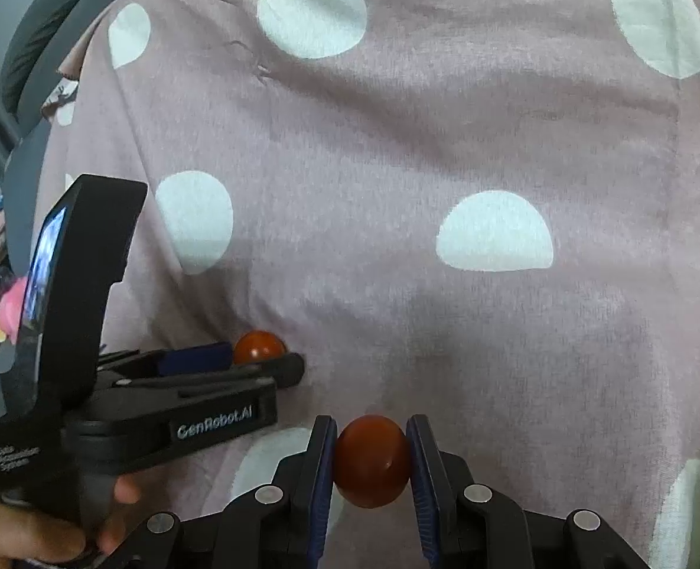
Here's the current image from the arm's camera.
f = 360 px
Question: How far from the small red fruit at x=373, y=462 is the spotted bedsheet at x=491, y=104 (inches)? Roughly is fine.
Answer: around 7 inches

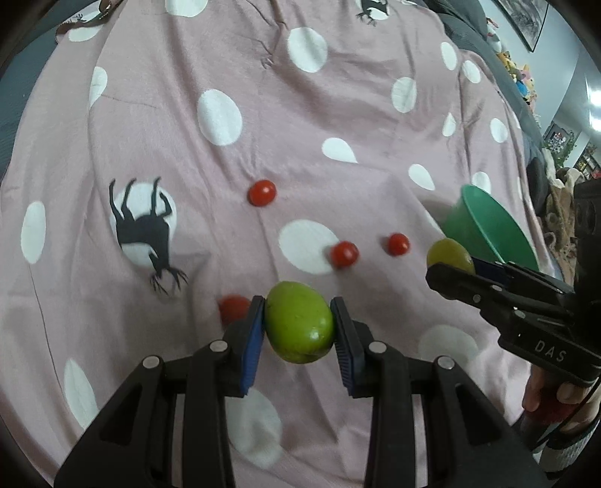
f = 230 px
Question: How far from the bright green fruit at x=299, y=322 is the surface at x=152, y=254 (inches)? Roughly is fine.
Answer: around 5 inches

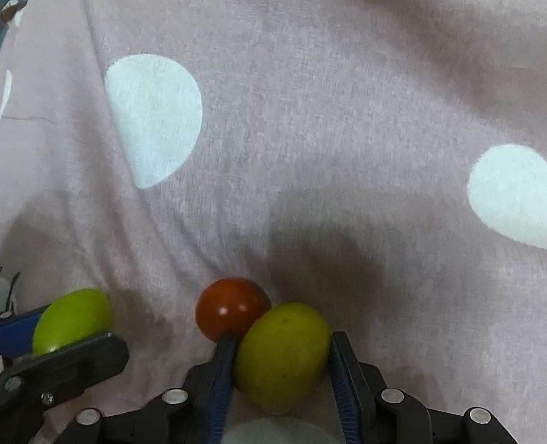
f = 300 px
Question: How far from the yellow-green fruit at x=283, y=358 is the surface at x=183, y=292 (inches)? Roughly is fine.
Answer: around 3 inches

